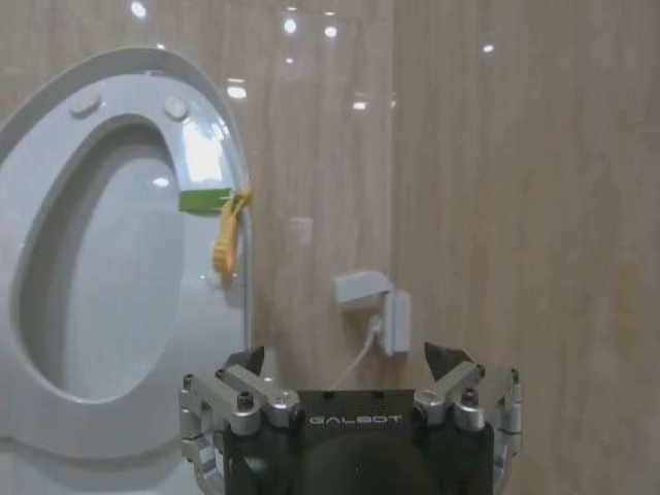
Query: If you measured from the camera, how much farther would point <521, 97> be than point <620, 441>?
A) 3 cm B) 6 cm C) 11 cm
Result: C)
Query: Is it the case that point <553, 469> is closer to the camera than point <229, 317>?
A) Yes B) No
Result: A)
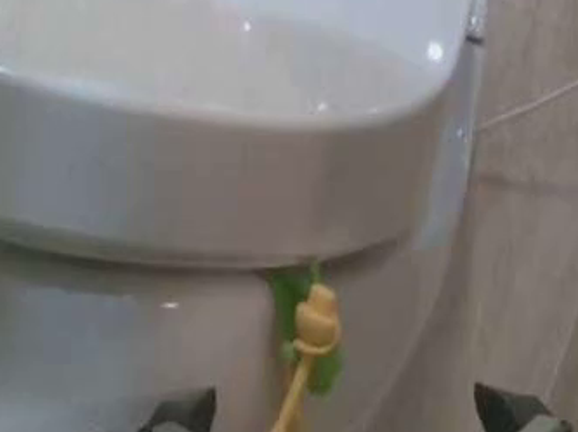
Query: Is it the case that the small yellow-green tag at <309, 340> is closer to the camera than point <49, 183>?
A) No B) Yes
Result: A)
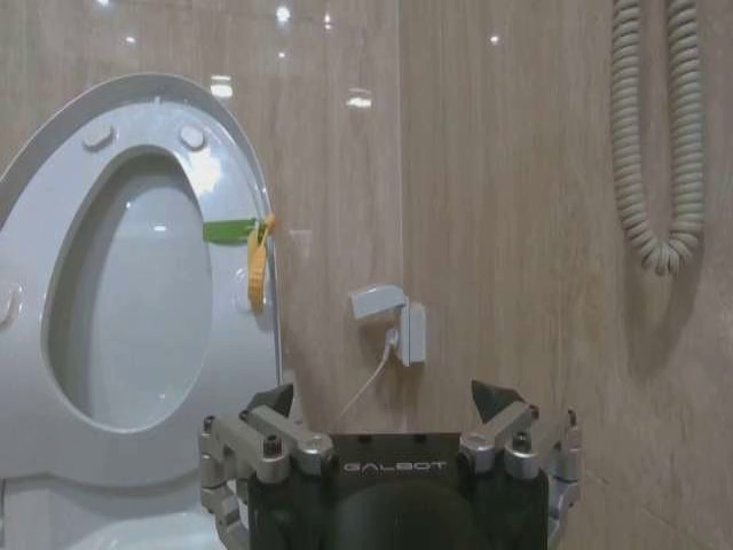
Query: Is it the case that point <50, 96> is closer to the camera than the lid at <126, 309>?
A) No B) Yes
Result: A)
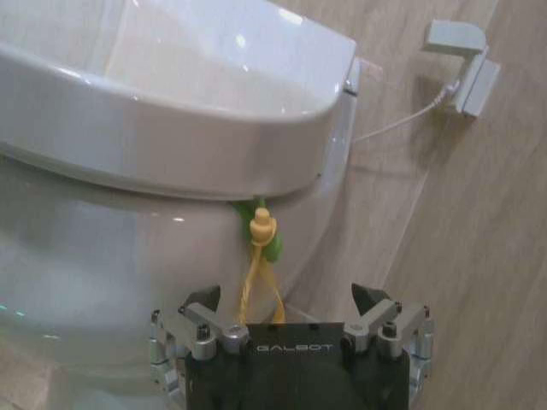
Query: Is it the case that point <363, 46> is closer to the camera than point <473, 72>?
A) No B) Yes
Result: A)
